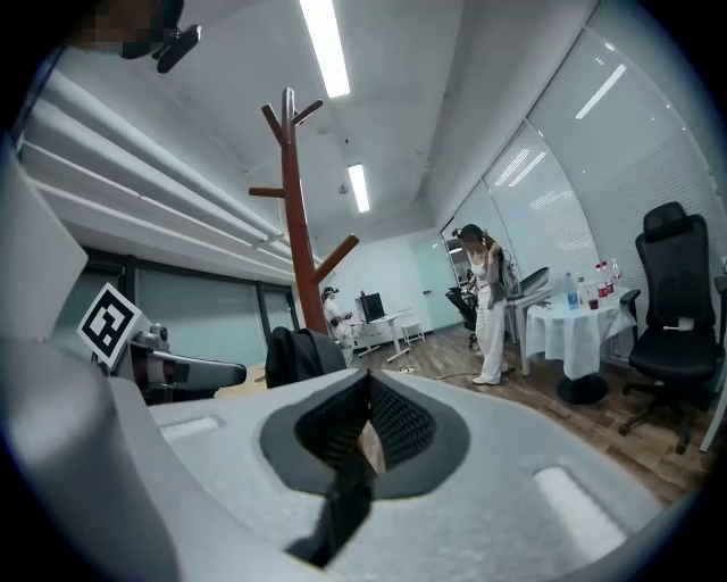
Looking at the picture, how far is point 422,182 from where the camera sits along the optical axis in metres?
3.66

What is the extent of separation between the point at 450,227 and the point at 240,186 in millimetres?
4031

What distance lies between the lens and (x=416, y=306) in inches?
159.50

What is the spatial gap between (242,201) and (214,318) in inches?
58.97

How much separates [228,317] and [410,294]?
11.857 ft

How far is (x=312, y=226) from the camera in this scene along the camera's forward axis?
4.23 meters

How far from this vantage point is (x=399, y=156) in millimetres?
2680

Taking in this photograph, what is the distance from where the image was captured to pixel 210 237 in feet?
4.23

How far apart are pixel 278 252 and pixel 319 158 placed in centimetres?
162.5

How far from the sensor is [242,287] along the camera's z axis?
2091mm

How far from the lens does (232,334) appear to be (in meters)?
1.74

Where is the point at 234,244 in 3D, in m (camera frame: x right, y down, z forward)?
(-1.456, -0.471, 1.587)

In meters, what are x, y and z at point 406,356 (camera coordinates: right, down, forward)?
(0.732, 1.286, 3.048)

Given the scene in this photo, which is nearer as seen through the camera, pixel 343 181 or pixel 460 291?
pixel 460 291

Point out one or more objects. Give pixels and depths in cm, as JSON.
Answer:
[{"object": "coat rack", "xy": [299, 216], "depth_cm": 26.3}]

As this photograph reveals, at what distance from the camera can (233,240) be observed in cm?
154.3

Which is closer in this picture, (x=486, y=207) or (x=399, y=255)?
(x=486, y=207)

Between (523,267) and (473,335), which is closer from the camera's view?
(523,267)
